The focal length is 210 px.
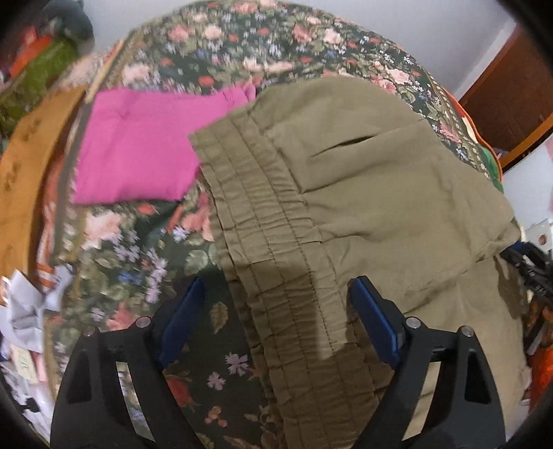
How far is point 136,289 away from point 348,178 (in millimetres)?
205

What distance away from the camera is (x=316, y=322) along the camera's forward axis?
0.098 metres

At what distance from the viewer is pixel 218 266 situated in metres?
0.118

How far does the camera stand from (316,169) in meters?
0.128

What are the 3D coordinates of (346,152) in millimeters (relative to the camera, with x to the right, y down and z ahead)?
(46, -46, 130)

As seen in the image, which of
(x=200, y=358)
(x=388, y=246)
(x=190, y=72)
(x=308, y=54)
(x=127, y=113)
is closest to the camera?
(x=200, y=358)

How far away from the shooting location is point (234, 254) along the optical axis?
110 millimetres

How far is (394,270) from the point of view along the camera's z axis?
0.116 m

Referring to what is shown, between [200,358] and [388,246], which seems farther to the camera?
[388,246]

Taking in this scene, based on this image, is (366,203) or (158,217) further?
(158,217)

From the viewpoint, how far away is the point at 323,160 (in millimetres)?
129

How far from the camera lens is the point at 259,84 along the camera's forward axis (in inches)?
10.47

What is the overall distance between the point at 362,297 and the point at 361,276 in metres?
0.014

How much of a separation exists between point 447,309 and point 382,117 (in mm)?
160

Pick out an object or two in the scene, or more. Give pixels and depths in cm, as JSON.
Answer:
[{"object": "gathered elastic waistband", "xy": [269, 221], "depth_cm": 11.7}, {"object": "floral bedspread", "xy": [145, 248], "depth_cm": 19.4}, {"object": "pink cloth", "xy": [138, 152], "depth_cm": 19.6}]

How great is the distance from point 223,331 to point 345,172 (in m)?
0.123

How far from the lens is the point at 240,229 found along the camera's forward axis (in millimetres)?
116

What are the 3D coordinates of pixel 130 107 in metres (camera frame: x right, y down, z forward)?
(-0.194, -0.151, 0.198)
